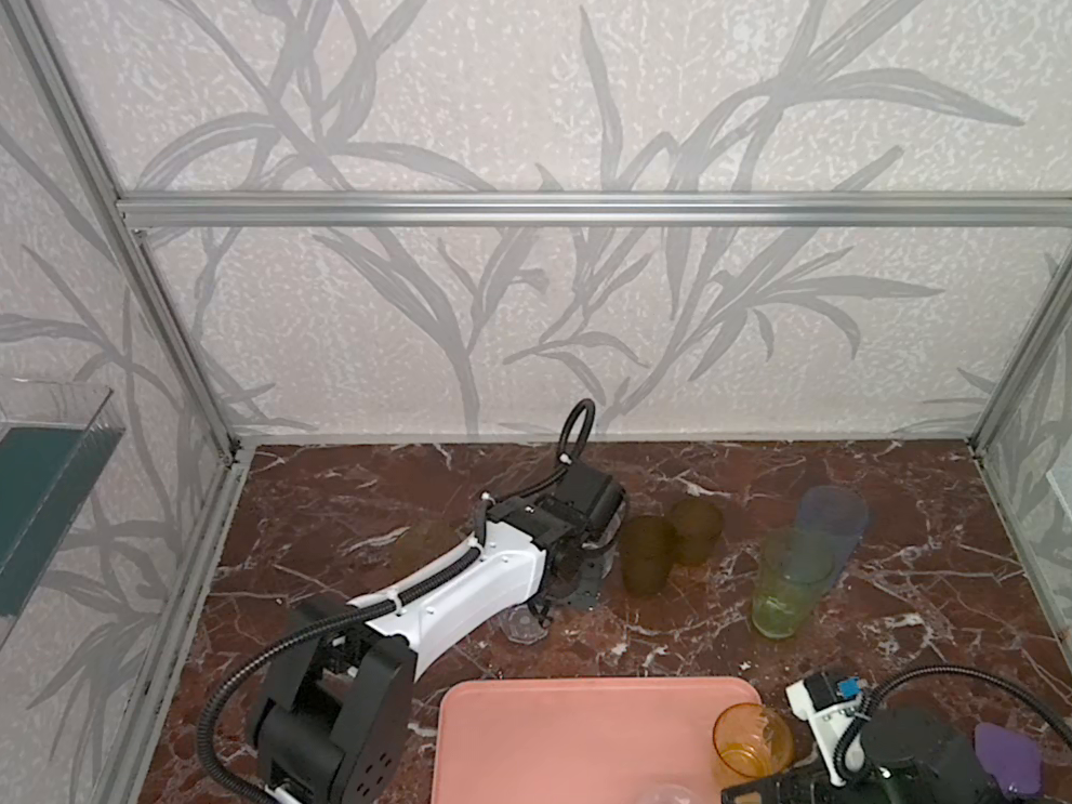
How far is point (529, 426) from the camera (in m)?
1.264
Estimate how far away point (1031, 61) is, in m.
0.867
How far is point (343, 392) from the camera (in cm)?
121.7
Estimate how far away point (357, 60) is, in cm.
85.8
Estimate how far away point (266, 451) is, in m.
1.236
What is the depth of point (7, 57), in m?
0.805
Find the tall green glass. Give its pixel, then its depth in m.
(791, 572), 0.940 m
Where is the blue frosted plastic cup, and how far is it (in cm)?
(831, 523), 100.7 cm
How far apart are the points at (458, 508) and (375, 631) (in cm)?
63.6
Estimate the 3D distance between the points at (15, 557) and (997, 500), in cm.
124.7
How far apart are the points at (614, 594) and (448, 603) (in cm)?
50.6
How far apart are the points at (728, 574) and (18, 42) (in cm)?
99.2
